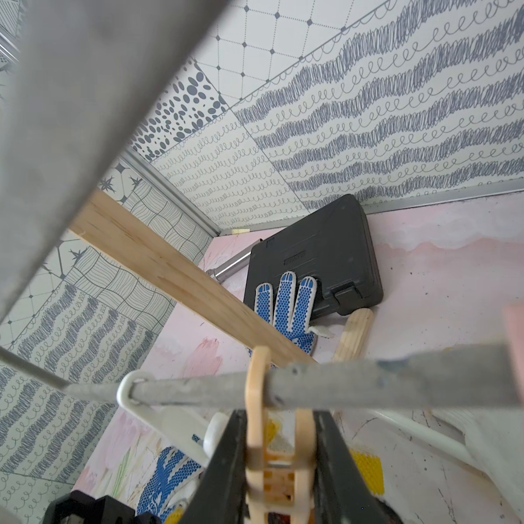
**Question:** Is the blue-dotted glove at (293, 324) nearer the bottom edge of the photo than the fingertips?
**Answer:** no

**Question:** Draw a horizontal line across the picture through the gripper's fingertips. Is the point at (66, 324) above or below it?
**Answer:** above

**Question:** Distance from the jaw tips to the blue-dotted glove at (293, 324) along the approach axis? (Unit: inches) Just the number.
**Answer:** 11.4

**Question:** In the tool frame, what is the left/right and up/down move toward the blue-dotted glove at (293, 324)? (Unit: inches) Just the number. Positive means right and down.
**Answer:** [0.9, 7.6]

